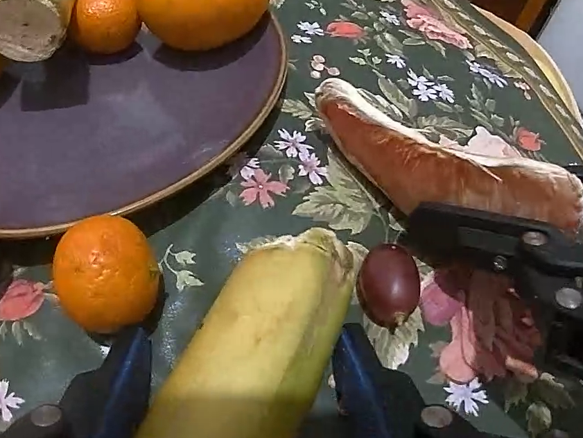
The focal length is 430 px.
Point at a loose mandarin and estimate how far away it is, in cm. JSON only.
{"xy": [106, 273], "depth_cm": 10.7}
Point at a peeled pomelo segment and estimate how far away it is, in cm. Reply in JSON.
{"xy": [437, 167], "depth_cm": 12.7}
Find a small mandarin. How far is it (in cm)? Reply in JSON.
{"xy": [105, 19], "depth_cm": 17.1}
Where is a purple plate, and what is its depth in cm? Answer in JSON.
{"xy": [77, 153], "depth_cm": 15.9}
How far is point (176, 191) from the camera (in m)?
0.135
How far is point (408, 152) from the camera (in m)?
0.134
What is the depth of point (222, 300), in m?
0.107
